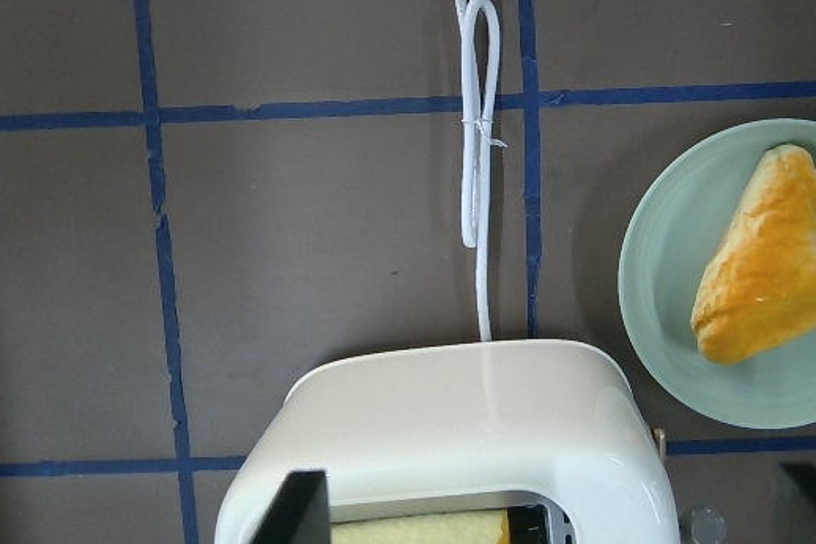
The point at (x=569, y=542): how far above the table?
15.6 centimetres

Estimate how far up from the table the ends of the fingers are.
32.5 centimetres

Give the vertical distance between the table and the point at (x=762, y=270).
4.7 centimetres

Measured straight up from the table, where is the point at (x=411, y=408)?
9.9 centimetres

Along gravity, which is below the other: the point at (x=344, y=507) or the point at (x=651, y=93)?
the point at (x=651, y=93)

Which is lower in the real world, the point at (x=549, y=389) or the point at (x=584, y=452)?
the point at (x=549, y=389)

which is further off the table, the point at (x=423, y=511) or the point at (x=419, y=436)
the point at (x=423, y=511)

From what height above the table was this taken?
47.5 centimetres

